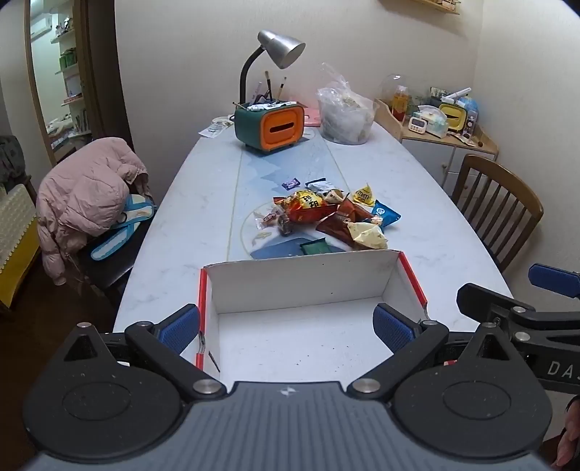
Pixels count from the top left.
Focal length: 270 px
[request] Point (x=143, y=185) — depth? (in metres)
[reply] Approximately 1.164 m.
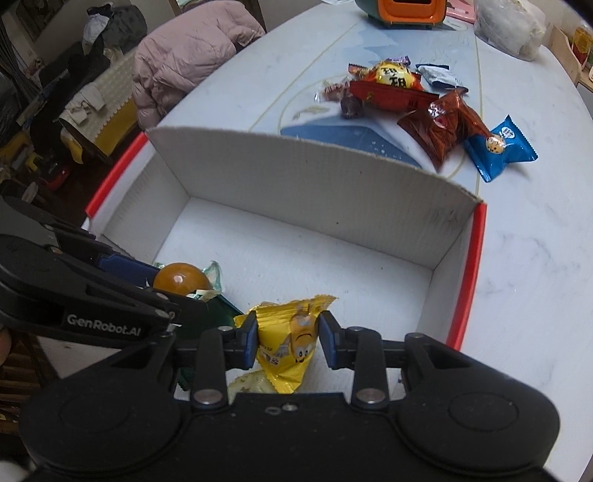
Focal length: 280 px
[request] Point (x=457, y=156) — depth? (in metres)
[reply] Approximately 0.272 m.
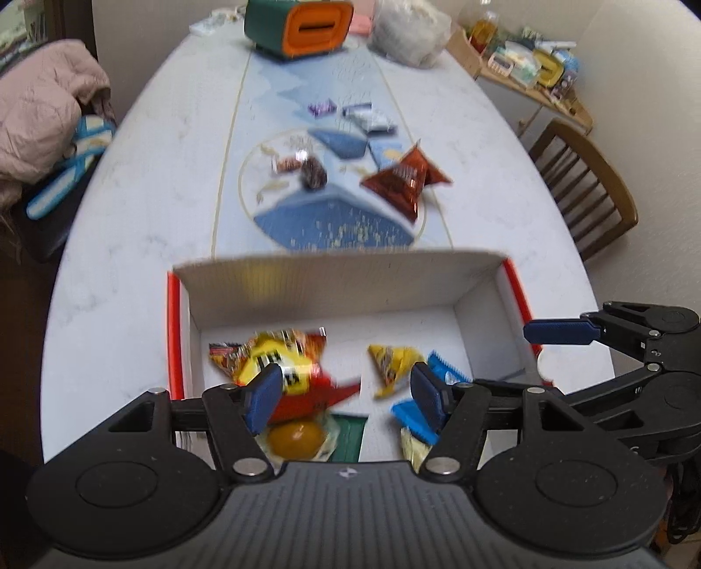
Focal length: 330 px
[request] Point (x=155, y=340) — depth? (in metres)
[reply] Approximately 0.270 m.
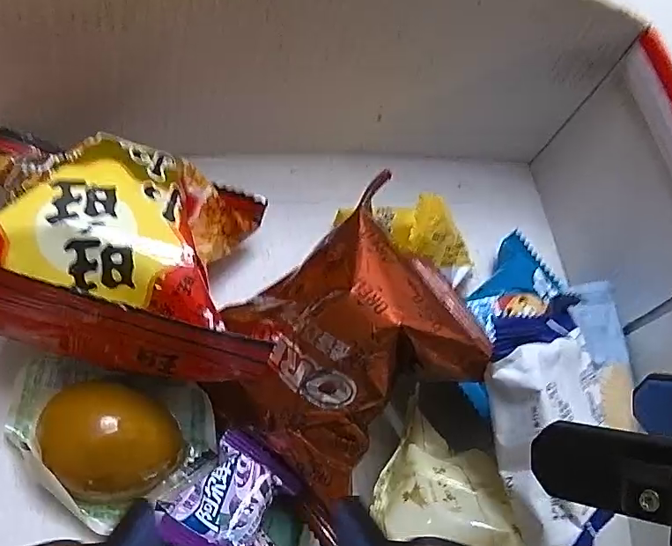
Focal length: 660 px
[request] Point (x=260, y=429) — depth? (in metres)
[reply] Approximately 0.187 m.
